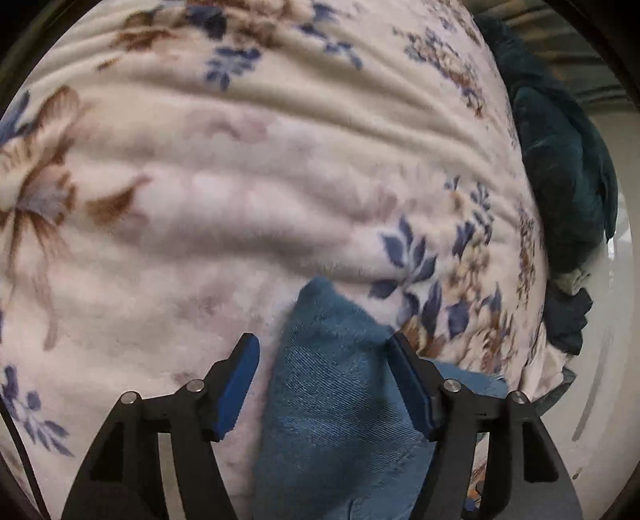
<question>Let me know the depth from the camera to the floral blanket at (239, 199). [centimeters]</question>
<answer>10.9 cm</answer>
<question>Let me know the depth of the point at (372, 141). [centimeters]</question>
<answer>15.2 cm</answer>
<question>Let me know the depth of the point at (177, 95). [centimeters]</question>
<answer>8.6 cm</answer>
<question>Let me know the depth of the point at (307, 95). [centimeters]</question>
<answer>12.2 cm</answer>
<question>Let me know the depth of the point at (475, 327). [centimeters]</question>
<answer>23.7 cm</answer>
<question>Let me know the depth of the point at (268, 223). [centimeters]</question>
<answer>11.7 cm</answer>
